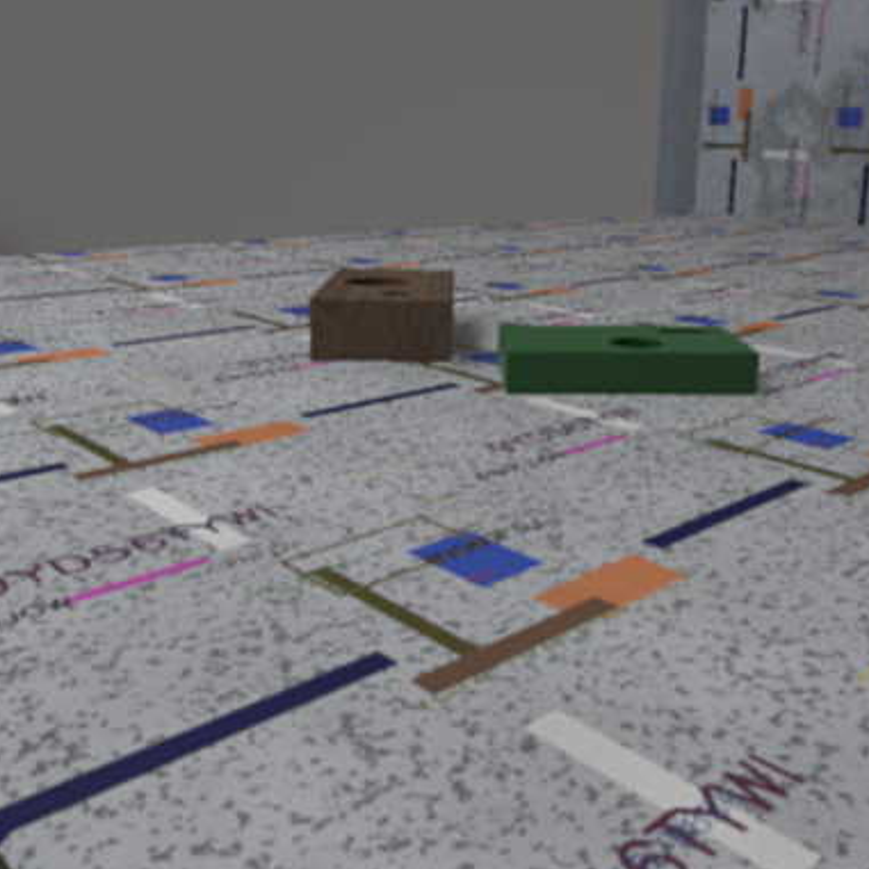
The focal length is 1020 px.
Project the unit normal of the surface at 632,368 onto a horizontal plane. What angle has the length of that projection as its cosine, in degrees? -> 0
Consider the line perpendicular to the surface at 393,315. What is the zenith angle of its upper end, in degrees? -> 90
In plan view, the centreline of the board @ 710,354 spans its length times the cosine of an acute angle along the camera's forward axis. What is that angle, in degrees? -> 90
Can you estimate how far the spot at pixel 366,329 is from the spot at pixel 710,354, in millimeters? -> 167
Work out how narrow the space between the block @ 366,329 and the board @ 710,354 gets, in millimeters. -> 24
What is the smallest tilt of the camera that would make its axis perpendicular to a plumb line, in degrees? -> 17
